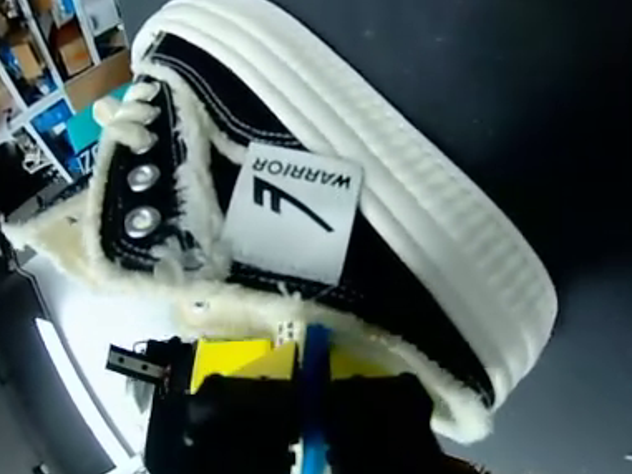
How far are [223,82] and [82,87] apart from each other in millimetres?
2393

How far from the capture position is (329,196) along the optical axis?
0.300ft

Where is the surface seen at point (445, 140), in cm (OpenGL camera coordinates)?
(4.0, 2.9, -9.9)

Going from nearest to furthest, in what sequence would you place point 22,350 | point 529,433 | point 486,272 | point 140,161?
point 486,272 → point 140,161 → point 529,433 → point 22,350

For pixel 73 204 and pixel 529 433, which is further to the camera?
pixel 529 433

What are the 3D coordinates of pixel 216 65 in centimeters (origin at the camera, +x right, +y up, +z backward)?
(-3.8, 6.5, -11.8)

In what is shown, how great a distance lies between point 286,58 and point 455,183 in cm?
7.1

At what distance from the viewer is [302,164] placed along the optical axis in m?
0.094

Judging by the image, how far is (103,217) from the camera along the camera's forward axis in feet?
0.298

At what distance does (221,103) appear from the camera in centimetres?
11.4

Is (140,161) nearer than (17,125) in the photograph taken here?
Yes

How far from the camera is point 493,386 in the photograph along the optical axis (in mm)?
79

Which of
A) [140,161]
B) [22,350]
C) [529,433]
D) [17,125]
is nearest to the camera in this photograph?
[140,161]

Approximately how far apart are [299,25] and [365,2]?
1.50 inches

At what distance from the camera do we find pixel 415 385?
7.8cm

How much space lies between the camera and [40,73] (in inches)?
66.04

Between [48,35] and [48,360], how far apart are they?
2.972 meters

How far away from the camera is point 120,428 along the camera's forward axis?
102.30 inches

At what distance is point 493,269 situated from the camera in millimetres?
83

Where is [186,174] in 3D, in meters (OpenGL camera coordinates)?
(-0.040, 0.019, -0.102)

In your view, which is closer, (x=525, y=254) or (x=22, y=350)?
(x=525, y=254)

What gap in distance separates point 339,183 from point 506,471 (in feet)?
0.944

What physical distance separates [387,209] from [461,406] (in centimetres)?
5.9
